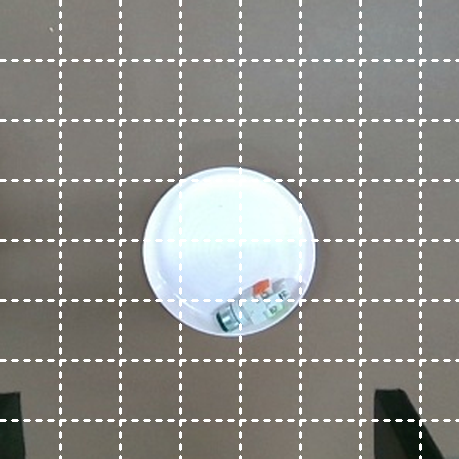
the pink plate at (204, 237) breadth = 18.6 centimeters
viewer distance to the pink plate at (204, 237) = 65.2 centimeters
